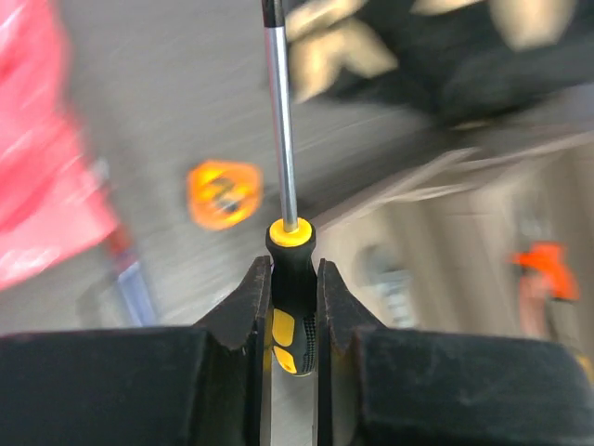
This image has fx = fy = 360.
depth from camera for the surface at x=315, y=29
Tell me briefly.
Looks like 15.9 inches.
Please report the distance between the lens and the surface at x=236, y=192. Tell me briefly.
Somewhere near 14.5 inches.
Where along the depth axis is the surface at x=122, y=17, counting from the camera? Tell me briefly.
Approximately 13.1 inches.
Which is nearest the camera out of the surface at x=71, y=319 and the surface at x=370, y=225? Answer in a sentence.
The surface at x=71, y=319 is nearer.
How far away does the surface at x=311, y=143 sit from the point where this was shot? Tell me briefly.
Roughly 16.8 inches from the viewpoint.
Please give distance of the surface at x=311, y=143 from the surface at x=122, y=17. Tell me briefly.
Estimated: 8.8 inches.
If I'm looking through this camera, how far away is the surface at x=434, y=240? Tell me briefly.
Roughly 15.4 inches from the viewpoint.
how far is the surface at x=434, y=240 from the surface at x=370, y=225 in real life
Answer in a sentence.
The distance is about 3.7 inches.
